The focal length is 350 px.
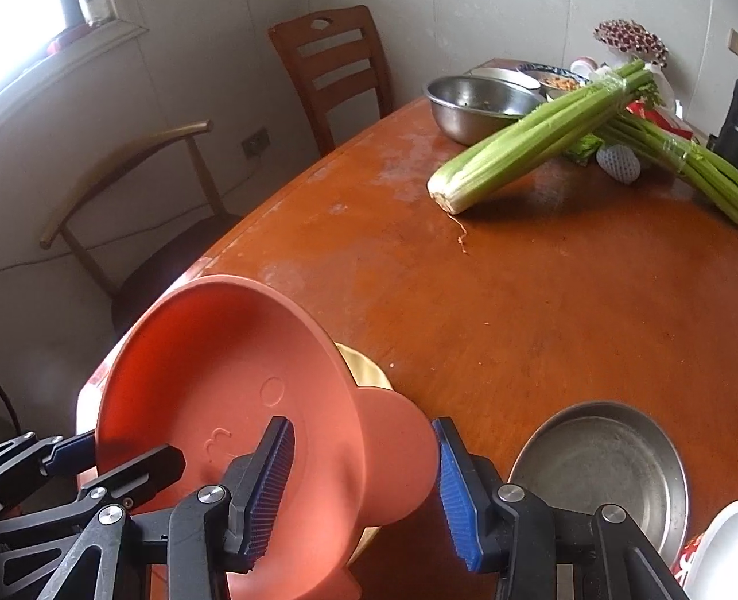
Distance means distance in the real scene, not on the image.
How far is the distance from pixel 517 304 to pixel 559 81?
579 mm

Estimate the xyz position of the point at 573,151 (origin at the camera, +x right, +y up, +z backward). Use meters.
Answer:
(0.266, 0.202, -0.381)

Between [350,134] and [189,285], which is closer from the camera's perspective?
[189,285]

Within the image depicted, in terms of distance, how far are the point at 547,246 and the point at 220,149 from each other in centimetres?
102.1

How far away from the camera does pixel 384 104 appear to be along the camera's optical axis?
1.12 metres

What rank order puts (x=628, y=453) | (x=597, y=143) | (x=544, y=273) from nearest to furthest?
1. (x=628, y=453)
2. (x=544, y=273)
3. (x=597, y=143)

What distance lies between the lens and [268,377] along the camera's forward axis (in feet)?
0.46

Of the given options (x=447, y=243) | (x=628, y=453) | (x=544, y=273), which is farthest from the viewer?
(x=447, y=243)

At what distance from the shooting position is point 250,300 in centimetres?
13.2

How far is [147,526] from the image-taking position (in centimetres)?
6.0

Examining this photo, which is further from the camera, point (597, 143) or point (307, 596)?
point (597, 143)

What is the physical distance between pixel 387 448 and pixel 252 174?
1.22 m

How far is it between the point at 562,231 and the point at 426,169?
165 mm

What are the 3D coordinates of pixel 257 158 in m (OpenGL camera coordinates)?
(-0.381, 0.500, -1.125)

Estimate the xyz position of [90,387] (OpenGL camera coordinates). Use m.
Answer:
(-0.252, -0.072, -0.241)

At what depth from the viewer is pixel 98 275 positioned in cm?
72.7

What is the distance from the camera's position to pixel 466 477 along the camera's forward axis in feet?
0.27

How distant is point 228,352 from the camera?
0.472 feet

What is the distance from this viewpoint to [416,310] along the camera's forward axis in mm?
260

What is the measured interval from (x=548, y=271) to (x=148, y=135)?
89.6 centimetres

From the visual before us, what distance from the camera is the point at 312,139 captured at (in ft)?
4.31

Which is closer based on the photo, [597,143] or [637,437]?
[637,437]

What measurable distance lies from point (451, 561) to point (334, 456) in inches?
4.33
